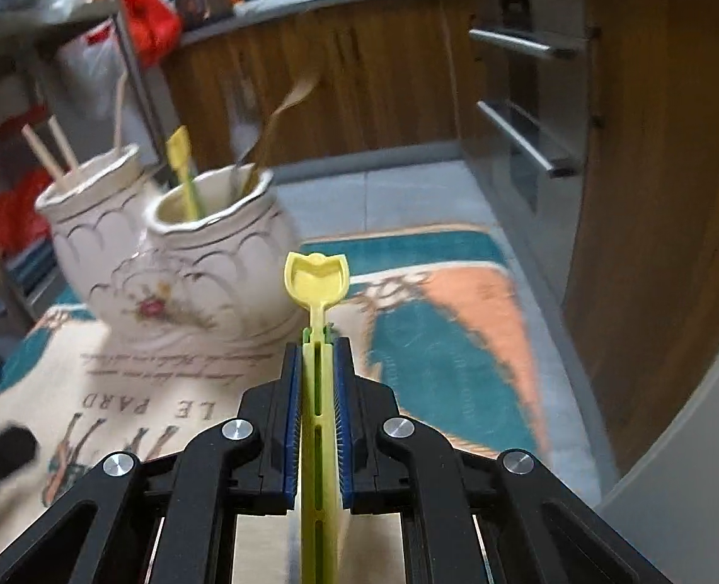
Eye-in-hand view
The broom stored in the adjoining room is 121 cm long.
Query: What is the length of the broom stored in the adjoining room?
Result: The broom stored in the adjoining room is 121 cm long.
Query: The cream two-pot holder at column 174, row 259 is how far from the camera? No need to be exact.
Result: 20 cm
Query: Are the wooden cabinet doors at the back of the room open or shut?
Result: Shut
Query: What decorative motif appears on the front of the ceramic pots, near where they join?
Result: A floral motif appears on the front of the ceramic pots.
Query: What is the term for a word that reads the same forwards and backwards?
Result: A palindrome
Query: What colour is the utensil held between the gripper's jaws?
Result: The utensil held between the jaws is yellow.
